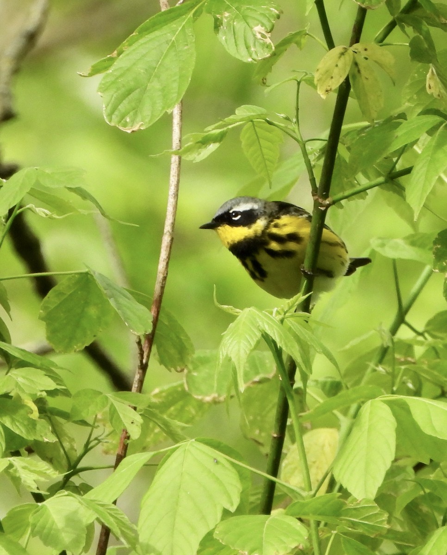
The distance from the green leaf at (367, 450) to the yellowing leaf at (366, 86) is 221 millimeters.
The thick green stem at (303, 146) lies at roughly 694 millimeters from the camera.
From the lens, the green leaf at (367, 450) is about 606 millimeters away.
The photo places the green stem at (329, 169) at a depth of 691 millimeters.
The distance of the thick green stem at (303, 146) from the thin branch at (307, 264) is about 74 millimeters.
In this image, the depth of the thin branch at (307, 264) is roughly 704 millimeters.
Between the surface at (60, 331) and the surface at (117, 109), the one closer to the camera is the surface at (117, 109).
